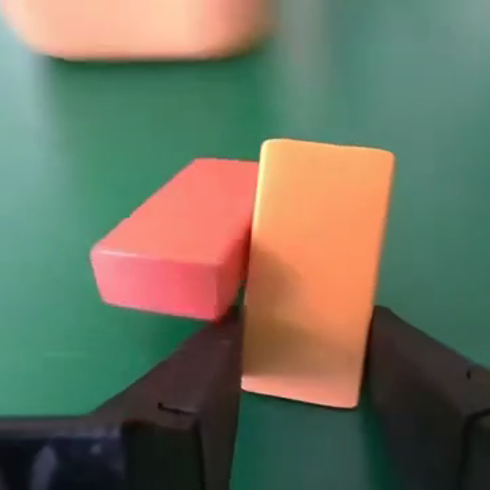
For the yellow-orange block @ x=324, y=183 to end up at the red block @ x=170, y=257, does it shift right or left?
A. left
B. right
-> A
In the image, is the yellow-orange block @ x=324, y=183 down or up with respect to the red block @ x=170, y=257?
A. up
B. down
-> A
Hey, can you tell me if the red block @ x=170, y=257 is narrower than 4.9 cm?
A. Yes
B. No
-> A
Is the yellow-orange block @ x=324, y=183 more than 4.9 cm wide from edge to edge?
A. Yes
B. No
-> B
